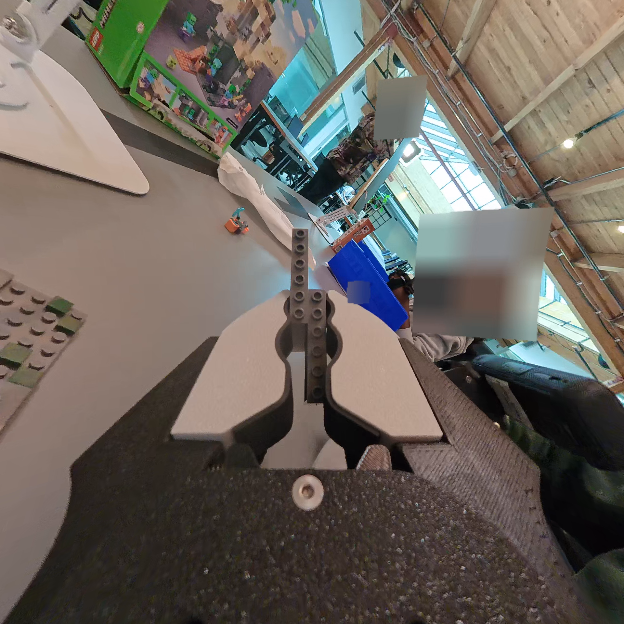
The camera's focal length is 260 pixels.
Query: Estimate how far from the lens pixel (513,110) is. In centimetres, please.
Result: approximately 379.7 centimetres
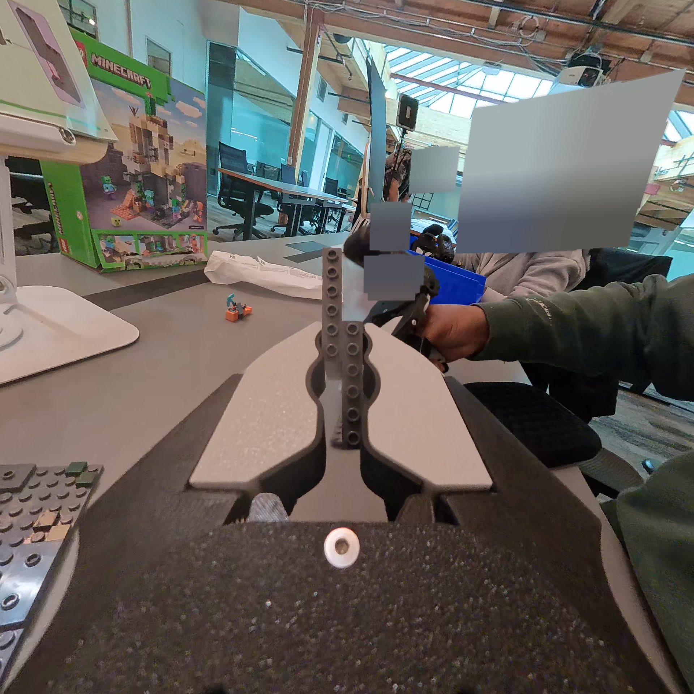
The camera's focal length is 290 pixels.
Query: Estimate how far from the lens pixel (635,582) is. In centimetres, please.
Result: approximately 21.8 centimetres
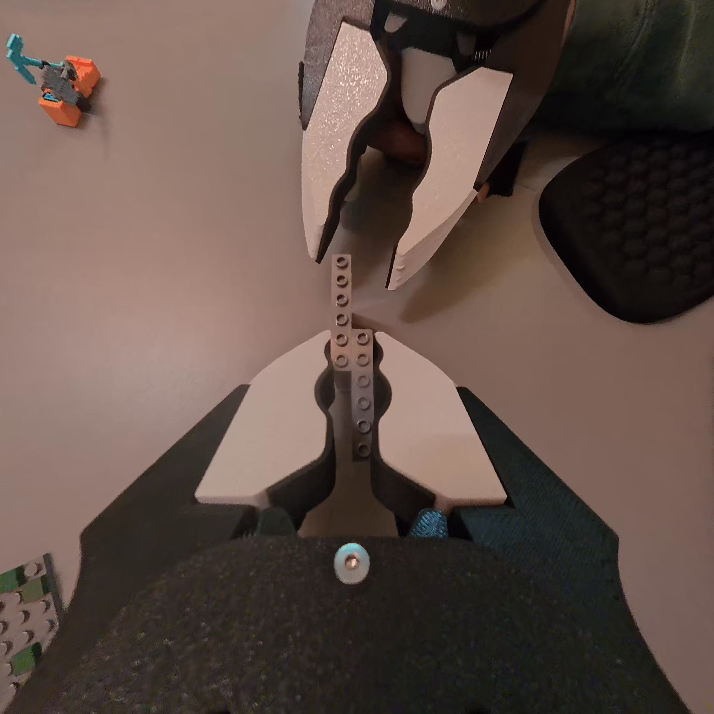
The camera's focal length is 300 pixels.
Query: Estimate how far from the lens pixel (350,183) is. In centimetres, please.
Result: approximately 14.4 centimetres
